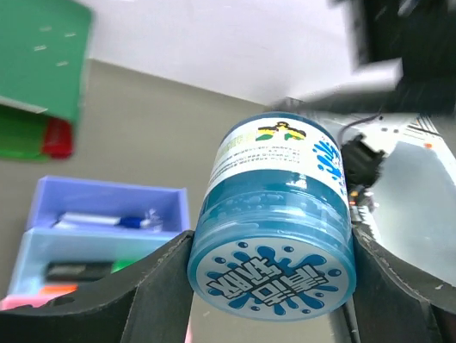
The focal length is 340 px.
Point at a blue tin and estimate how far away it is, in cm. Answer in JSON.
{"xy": [274, 258], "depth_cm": 11.0}
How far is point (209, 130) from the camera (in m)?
0.681
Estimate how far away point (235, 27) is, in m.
0.714
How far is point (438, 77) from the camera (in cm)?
19.0
